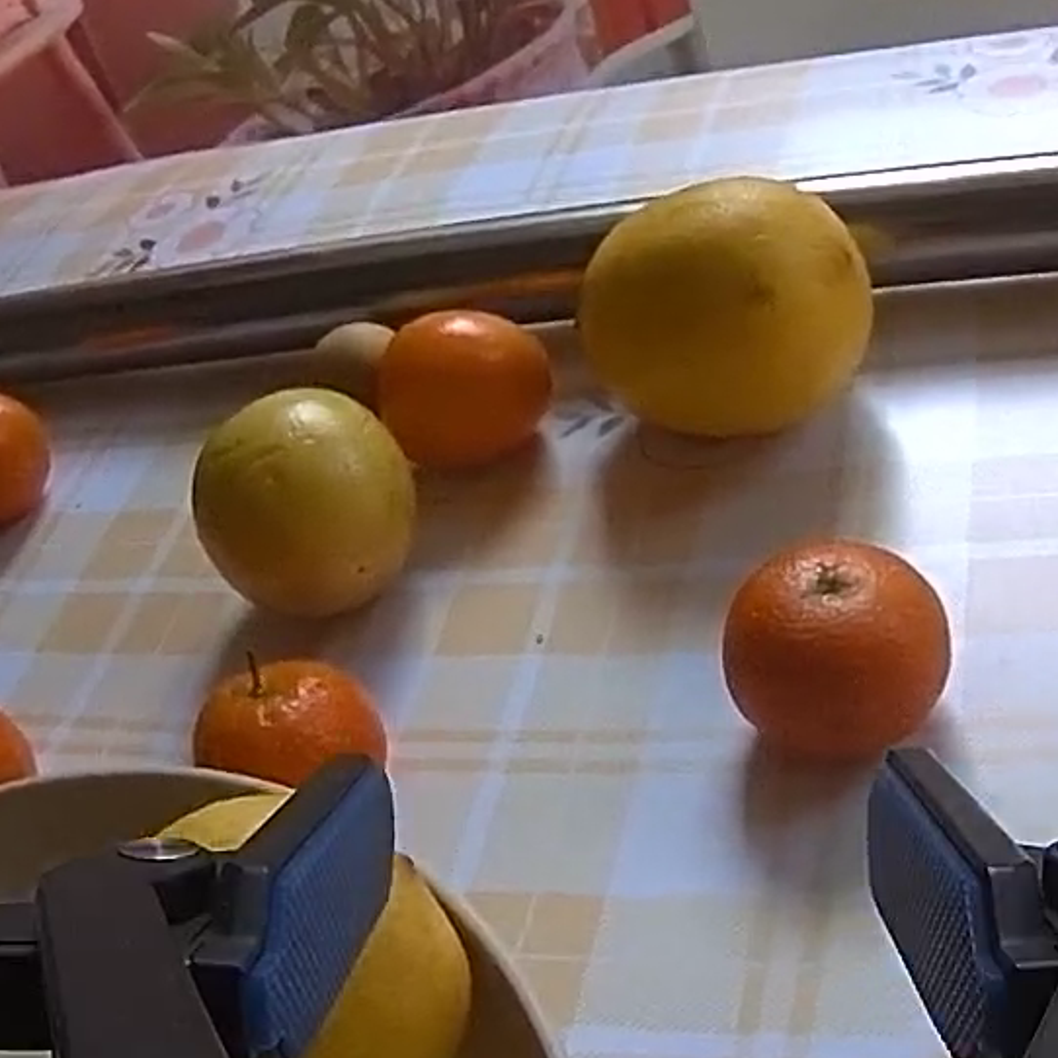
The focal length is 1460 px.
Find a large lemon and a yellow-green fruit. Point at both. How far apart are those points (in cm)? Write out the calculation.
Large lemon: pixel (721, 313), depth ≈ 28.7 cm
Yellow-green fruit: pixel (299, 479), depth ≈ 28.3 cm
Difference in the image plane ≈ 8.9 cm
Depth difference = 28.7 − 28.3 = 0.4 cm
Distance = √(difference in the image plane² + depth difference²) = √(8.9² + 0.4²) = 8.9 cm
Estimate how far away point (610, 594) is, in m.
0.292
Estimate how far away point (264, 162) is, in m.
0.519
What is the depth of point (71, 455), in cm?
38.6
